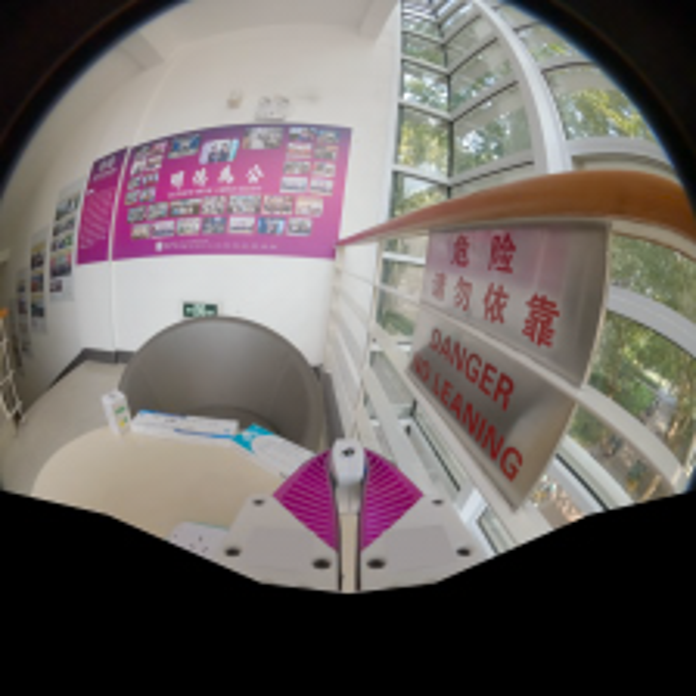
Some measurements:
- What distance separates the point at (514, 396) from the camera in centimeters?
- About 26.1 cm from the camera.
- what depth is the point at (405, 268) at
Answer in centimeters.
- Close to 231.8 cm.
- nearer the camera? the point at (184, 175) or the point at (526, 439)
- The point at (526, 439) is closer.
- Find the real distance, not the image one, between the point at (514, 396) and the point at (523, 302). Answer in centimeters.
- ~10.4 cm
